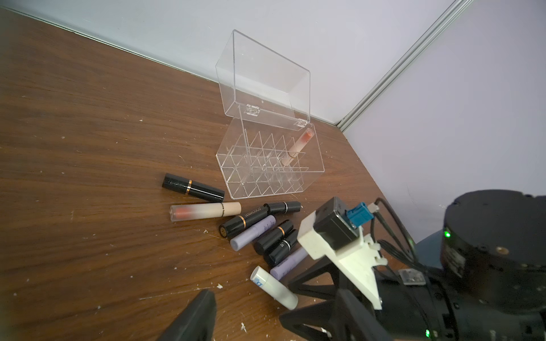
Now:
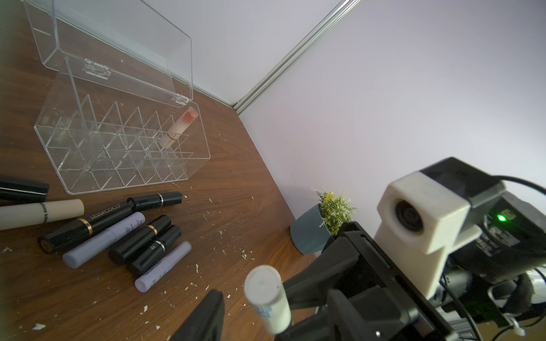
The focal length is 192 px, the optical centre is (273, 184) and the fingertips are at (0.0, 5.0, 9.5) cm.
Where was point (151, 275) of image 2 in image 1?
[281, 268]
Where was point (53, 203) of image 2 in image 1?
[226, 204]
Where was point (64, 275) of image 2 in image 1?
[231, 254]
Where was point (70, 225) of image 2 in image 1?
[234, 219]
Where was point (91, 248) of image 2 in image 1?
[245, 238]
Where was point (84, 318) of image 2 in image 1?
[241, 289]
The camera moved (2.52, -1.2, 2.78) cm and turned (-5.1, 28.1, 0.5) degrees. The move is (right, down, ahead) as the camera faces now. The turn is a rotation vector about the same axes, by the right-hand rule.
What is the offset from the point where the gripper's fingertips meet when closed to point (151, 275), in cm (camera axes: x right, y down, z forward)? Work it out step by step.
In image 1: (281, 268)
Lens distortion: small
Corrected for the turn = (281, 268) rotated by (5.1, -28.1, -0.5) degrees = (183, 256)
Disparity in x = 183 - 151 = 32 px
Pixels from centre = 183 - 273 = -90 px
Depth = (focal length * move right - pixels from centre * move ahead) / disparity = (192 * 2.52 - (-90) * 2.78) / 32 = (483.84 - (-250.2)) / 32 = 734.04 / 32 = 22.9 cm
Right of the camera ≈ -14.6 cm
Down from the camera ≈ 10.1 cm
From the fingertips = (right, down, depth) - fingertips = (-14.6, 10.1, 22.9) - (0.0, 5.0, 9.5) = (-14.6, 5.1, 13.4) cm
Is that point where the fingertips would close? no
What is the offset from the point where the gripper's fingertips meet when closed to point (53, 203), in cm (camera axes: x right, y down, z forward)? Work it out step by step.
In image 1: (226, 204)
Lens distortion: small
Corrected for the turn = (226, 204) rotated by (5.1, -28.1, -0.5) degrees = (102, 191)
Disparity in x = 102 - 53 = 49 px
Pixels from centre = 102 - 273 = -171 px
Depth = (focal length * move right - pixels from centre * move ahead) / disparity = (192 * 2.52 - (-171) * 2.78) / 49 = (483.84 - (-475.38)) / 49 = 959.22 / 49 = 19.6 cm
Right of the camera ≈ -22.5 cm
Down from the camera ≈ 1.7 cm
From the fingertips = (right, down, depth) - fingertips = (-22.5, 1.7, 19.6) - (0.0, 5.0, 9.5) = (-22.5, -3.3, 10.1) cm
Is that point where the fingertips would close? no
